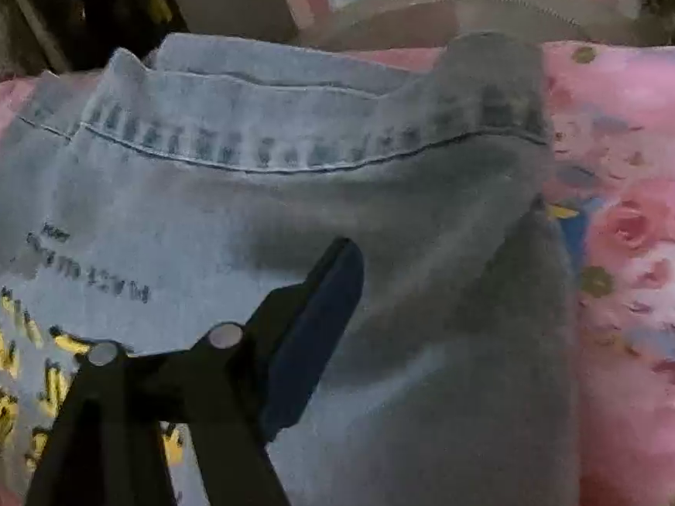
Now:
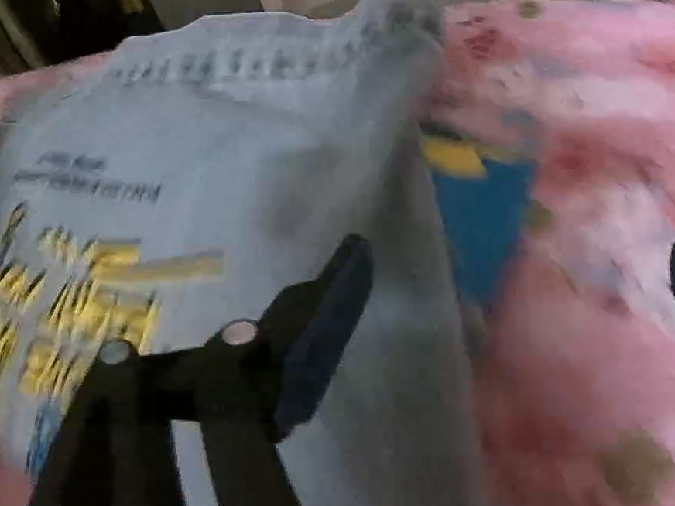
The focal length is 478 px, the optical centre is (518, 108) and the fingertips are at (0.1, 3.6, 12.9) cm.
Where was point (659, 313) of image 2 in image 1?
out of view
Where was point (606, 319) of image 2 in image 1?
[664, 385]
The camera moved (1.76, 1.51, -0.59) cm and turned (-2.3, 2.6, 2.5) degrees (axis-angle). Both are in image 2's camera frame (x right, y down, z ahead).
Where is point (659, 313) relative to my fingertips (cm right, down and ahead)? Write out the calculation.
In image 1: out of view, so can't triangulate
Estimated depth: about 15.2 cm
Right of the camera: about 5.0 cm
Down from the camera: about 7.2 cm
Offset = (right, down, depth) - fingertips = (5.0, 7.2, 15.2) - (0.1, 3.6, 12.9) = (4.9, 3.6, 2.3) cm
If I closed now, would that point be between the fingertips? no
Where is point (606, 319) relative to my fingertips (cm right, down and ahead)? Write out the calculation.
In image 1: (664, 385)
Lens distortion: too large to triangulate
Estimated depth: about 15.3 cm
Right of the camera: about 3.1 cm
Down from the camera: about 7.4 cm
Offset = (right, down, depth) - fingertips = (3.1, 7.4, 15.3) - (0.1, 3.6, 12.9) = (3.0, 3.8, 2.4) cm
If I closed now, would that point be between the fingertips? no
